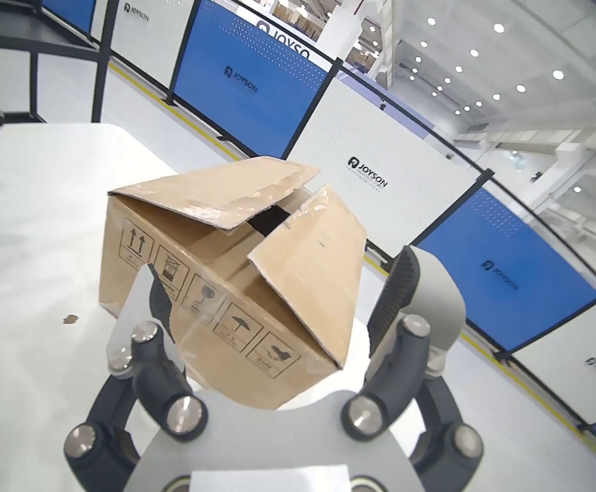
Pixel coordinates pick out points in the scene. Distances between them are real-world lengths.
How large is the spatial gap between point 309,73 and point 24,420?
2549 millimetres

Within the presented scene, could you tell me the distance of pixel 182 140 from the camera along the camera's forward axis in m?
1.952

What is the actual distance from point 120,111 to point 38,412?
229.9 centimetres

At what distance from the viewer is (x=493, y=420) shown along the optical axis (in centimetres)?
166.9

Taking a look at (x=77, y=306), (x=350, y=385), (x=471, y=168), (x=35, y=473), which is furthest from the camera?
(x=471, y=168)

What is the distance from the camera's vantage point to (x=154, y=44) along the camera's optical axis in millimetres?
2281

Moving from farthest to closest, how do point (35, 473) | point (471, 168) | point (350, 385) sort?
point (471, 168), point (350, 385), point (35, 473)

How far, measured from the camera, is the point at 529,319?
222.4 centimetres

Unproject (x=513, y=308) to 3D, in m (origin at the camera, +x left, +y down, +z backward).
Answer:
(-1.963, 0.588, -2.243)

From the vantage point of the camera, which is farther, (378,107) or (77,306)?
(378,107)

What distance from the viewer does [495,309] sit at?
2.298m

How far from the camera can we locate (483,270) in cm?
222.0

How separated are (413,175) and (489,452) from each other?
1.962 meters

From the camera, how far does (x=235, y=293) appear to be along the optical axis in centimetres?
19.1

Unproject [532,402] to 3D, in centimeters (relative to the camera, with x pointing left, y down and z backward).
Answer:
(-218.6, 145.7, -221.2)

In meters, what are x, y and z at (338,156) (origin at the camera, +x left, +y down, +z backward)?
(-0.355, -0.805, -2.283)

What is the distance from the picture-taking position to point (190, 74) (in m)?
2.428

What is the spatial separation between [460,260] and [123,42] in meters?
4.106

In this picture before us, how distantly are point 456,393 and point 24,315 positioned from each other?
7.055 ft

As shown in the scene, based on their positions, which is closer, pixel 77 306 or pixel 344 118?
pixel 77 306

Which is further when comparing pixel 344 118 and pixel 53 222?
pixel 344 118

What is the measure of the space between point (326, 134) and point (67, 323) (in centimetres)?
233.3

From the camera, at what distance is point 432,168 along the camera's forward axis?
206.5 cm
